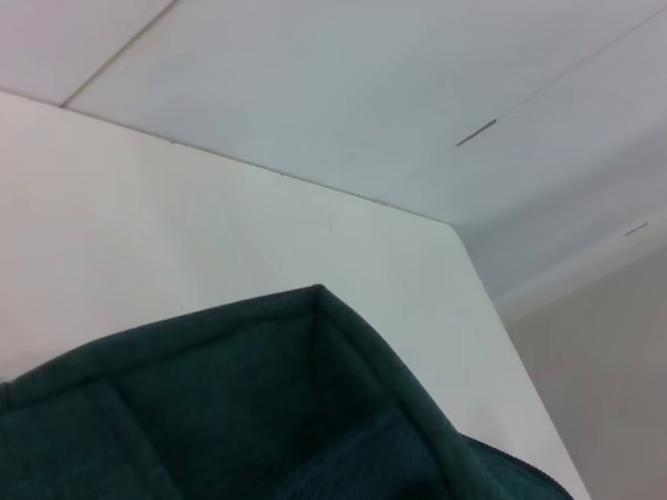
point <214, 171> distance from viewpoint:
55.4cm
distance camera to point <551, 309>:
156.5cm
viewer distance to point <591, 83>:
70.2cm
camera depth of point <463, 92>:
62.4cm
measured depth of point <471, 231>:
97.3cm
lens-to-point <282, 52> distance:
48.6cm
